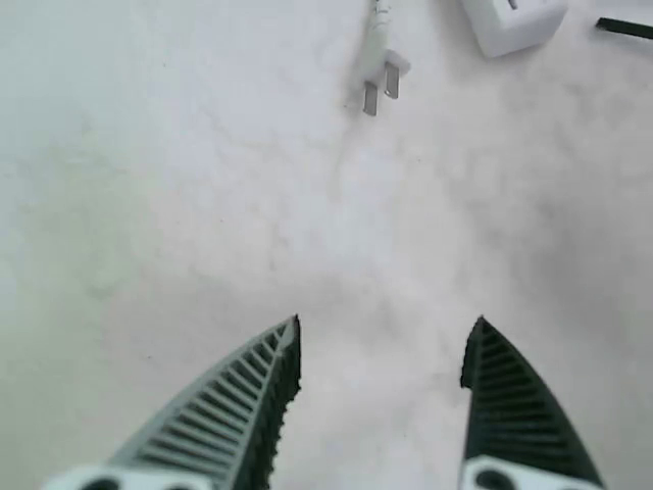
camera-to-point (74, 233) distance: 199 millimeters
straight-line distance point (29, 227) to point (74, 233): 22 millimeters
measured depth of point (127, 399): 184 millimeters
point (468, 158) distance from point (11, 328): 203 millimeters
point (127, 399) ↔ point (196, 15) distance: 168 millimeters
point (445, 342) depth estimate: 173 millimeters
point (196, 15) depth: 208 millimeters
